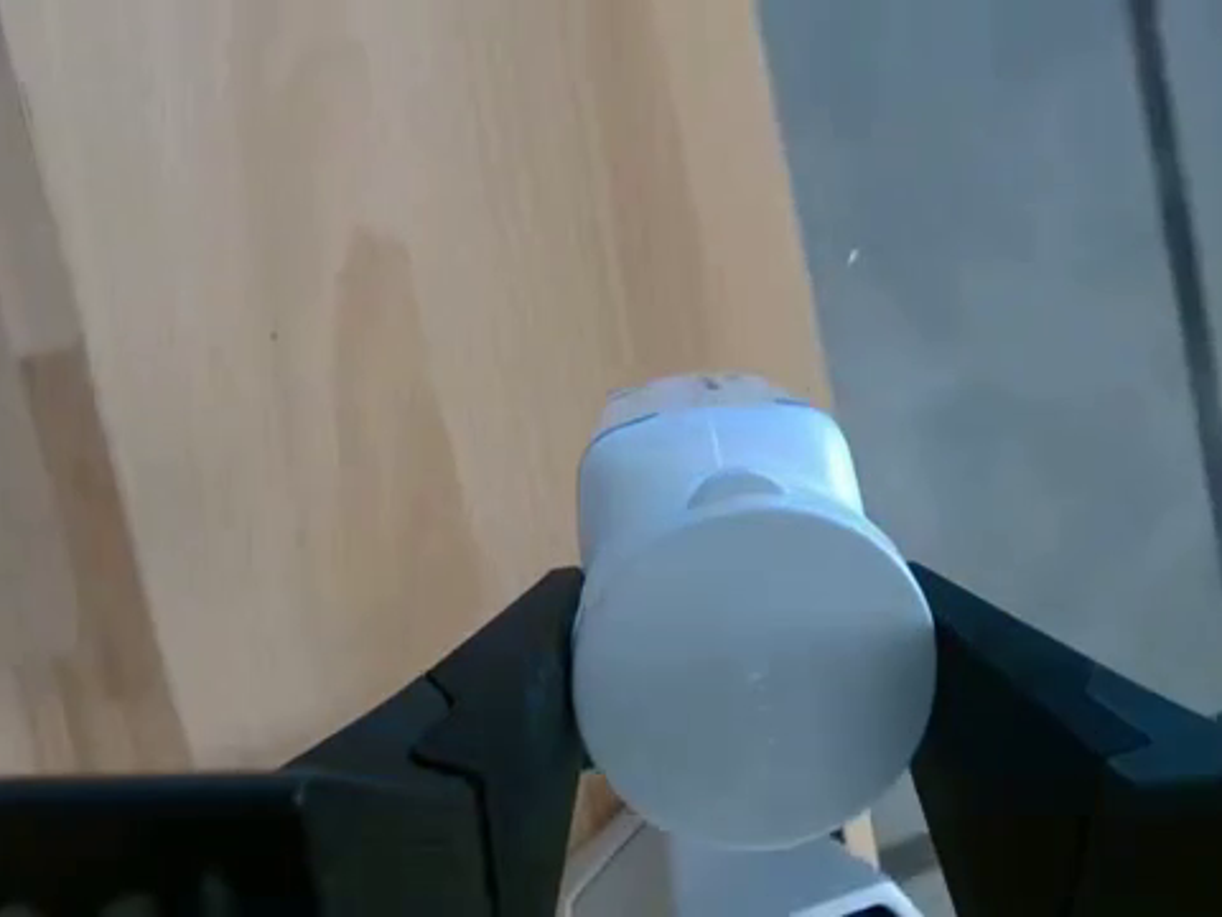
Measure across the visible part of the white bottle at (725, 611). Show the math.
Real size ≈ 3.5 cm
Opposite edges: (581, 611), (927, 611)
Size in the image = 927 - 581 = 346 px
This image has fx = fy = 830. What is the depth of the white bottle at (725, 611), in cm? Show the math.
Depth = focal length * real size / size in the image = 830 * 3.5 / 346 = 8.4 cm
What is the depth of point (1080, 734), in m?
0.063
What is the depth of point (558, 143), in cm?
23.4
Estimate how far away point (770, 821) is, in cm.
8.6
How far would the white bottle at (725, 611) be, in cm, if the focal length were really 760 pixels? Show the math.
Depth = focal length * real size / size in the image = 760 * 3.5 / 346 = 7.7 cm
